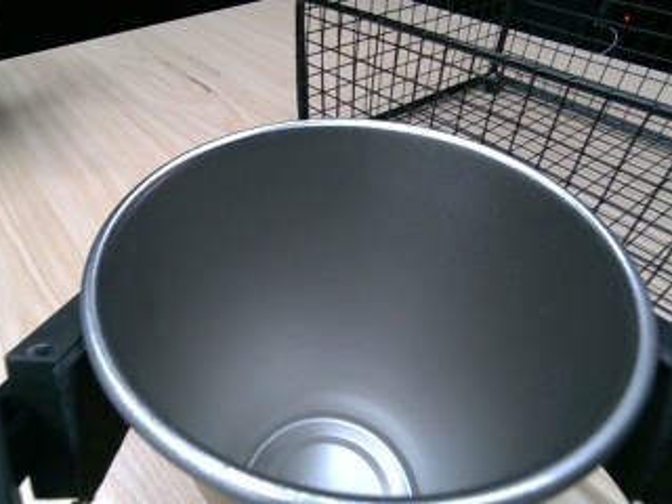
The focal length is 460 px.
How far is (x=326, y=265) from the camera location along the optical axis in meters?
0.119

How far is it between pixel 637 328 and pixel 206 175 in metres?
0.078

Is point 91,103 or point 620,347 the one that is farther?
point 91,103

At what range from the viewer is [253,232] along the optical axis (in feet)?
0.343

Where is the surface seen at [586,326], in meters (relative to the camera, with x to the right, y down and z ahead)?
(0.041, 0.012, 0.079)

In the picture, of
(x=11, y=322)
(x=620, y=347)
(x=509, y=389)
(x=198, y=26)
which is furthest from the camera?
(x=198, y=26)

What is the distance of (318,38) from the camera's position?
48.2 cm

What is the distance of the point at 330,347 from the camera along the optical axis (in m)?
0.132

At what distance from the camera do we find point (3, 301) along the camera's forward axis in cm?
20.7

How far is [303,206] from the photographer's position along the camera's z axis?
10.8 centimetres

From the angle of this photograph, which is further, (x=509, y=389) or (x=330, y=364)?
(x=330, y=364)

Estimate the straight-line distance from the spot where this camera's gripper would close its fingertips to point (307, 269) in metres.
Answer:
0.009

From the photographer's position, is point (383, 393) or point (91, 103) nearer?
point (383, 393)

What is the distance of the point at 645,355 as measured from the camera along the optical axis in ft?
0.211

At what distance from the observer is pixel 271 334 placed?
4.81 inches

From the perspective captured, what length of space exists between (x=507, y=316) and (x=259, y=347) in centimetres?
6.1

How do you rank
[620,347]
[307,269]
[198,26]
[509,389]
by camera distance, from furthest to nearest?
[198,26], [307,269], [509,389], [620,347]

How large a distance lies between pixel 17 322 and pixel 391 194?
0.627 ft

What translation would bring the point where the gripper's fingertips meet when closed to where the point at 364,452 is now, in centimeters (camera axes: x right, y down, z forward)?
(0.9, 5.0, 1.7)

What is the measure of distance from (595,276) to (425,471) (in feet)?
0.218

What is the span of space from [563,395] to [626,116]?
359 millimetres

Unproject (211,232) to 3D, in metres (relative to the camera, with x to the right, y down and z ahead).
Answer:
(-0.027, -0.004, 0.096)

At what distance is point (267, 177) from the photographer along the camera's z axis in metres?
0.100

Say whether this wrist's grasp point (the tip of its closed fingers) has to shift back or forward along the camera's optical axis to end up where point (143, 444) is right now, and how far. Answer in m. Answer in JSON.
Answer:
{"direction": "forward", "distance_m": 0.050}

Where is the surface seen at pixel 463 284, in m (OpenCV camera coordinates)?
(0.028, 0.007, 0.104)

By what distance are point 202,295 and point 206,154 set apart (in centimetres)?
3.0

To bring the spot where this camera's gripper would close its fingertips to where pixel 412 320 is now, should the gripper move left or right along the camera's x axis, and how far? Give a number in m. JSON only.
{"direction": "right", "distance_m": 0.021}
